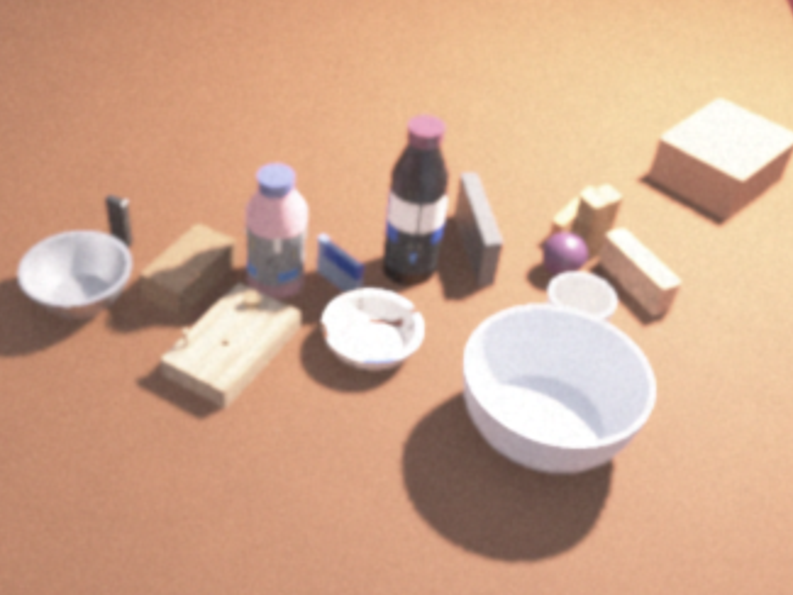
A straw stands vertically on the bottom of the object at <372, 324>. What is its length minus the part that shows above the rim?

1.8 centimeters.

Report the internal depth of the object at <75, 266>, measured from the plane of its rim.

3.2 centimeters.

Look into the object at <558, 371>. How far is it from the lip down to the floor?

5.7 centimeters.

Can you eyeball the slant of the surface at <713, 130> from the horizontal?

0 degrees.

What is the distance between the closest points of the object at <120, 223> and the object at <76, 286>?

2.8 centimeters.

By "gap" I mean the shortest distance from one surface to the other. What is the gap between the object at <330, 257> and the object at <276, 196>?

1.2 centimeters.

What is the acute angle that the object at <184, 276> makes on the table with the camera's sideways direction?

61 degrees.

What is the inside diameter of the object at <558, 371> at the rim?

13.3 centimeters.

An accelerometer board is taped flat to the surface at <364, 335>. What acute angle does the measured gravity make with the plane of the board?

90 degrees.

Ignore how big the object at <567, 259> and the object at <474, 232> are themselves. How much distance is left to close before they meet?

4.4 centimeters.

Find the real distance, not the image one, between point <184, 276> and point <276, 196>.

11.0 centimeters.

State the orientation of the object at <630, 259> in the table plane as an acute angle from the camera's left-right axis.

61 degrees.

